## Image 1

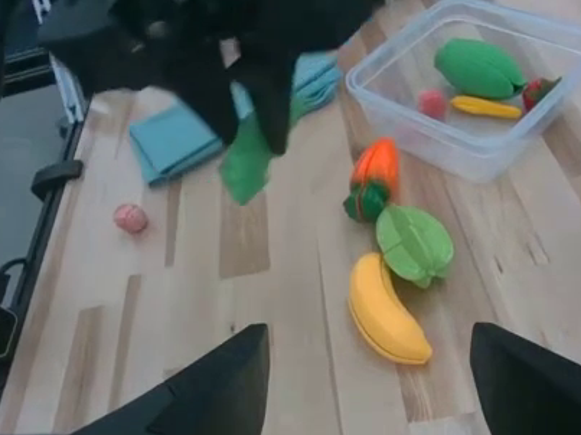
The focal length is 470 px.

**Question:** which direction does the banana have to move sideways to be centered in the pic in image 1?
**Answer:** Left

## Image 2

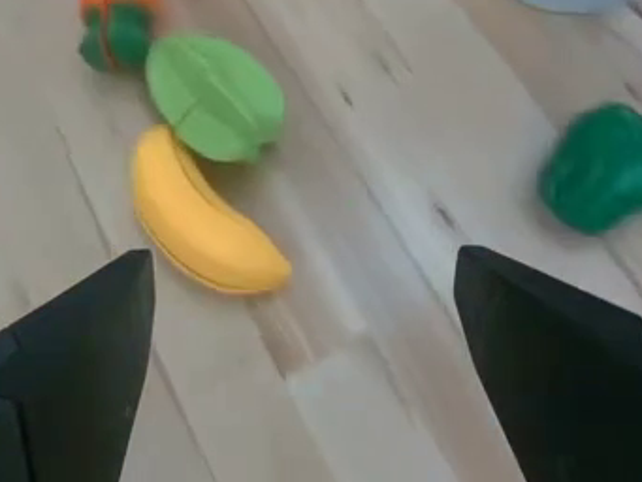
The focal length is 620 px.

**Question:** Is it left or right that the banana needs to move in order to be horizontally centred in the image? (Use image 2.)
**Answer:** Right

